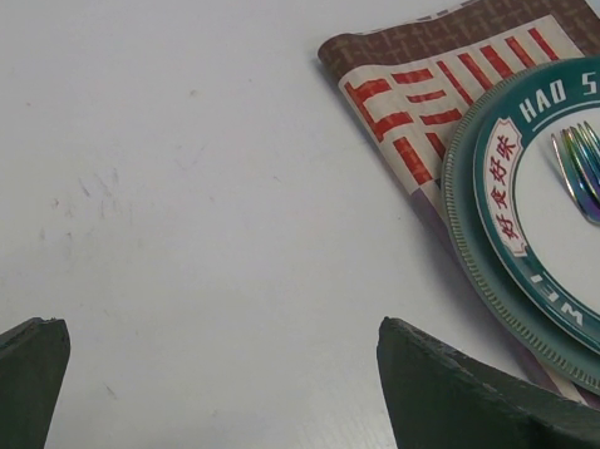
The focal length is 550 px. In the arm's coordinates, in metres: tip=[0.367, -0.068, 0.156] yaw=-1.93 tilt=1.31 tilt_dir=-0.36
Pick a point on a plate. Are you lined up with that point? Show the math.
Plate: pixel (468, 210)
Going straight down, the gripper lands at: (225, 415)
Error right in the image ≈ 0.126 m
Error up in the image ≈ 0.099 m
Image right, in the arm's axes = (cos(yaw), sin(yaw)) = (cos(-1.93), sin(-1.93)) = (-0.352, -0.936)
Image up, in the arm's axes = (-sin(yaw), cos(yaw)) = (0.936, -0.352)
Move = error right × image right + error up × image up = 0.126 × (-0.352, -0.936) + 0.099 × (0.936, -0.352) = (0.048, -0.153) m
Goal = tip + move = (0.367, -0.068) + (0.048, -0.153) = (0.415, -0.221) m
Length of the move = √(0.048² + (-0.153)²) = 0.160 m
Lined up (within 0.02 m)? 0.160 ≥ 0.02, so no
